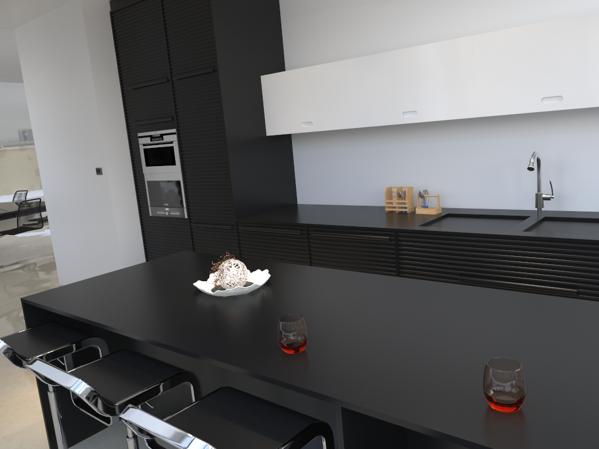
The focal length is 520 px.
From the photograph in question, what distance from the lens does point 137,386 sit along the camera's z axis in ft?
5.71

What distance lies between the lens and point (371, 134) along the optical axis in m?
4.30

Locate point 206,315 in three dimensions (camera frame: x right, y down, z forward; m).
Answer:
(-0.37, 0.36, 2.04)

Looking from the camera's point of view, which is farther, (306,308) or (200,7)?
(200,7)

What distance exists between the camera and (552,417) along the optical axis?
3.81ft

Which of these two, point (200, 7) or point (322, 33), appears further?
point (322, 33)

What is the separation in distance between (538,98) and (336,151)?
181 centimetres

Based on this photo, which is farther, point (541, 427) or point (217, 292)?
point (217, 292)

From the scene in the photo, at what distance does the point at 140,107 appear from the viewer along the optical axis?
16.1 ft

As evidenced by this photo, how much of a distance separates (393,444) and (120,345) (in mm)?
1635

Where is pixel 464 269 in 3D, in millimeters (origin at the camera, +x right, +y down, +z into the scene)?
(999, 275, 3148)

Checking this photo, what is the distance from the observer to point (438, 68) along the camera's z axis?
348 cm

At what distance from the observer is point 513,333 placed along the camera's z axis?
1.62 m

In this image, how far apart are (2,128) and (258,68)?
8915 mm

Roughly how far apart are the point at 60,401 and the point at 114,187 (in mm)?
2721

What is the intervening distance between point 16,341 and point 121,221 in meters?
2.93

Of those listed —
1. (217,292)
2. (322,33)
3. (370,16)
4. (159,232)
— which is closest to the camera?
(217,292)

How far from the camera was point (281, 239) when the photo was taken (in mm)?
4074

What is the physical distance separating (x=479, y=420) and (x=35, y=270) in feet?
23.3

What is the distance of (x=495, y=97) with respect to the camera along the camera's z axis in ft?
10.8

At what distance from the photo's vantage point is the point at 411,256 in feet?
11.0

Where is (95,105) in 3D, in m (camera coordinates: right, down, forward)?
(-1.91, -1.12, 4.87)

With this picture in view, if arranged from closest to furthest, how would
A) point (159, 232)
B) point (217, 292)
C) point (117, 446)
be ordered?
point (217, 292)
point (117, 446)
point (159, 232)
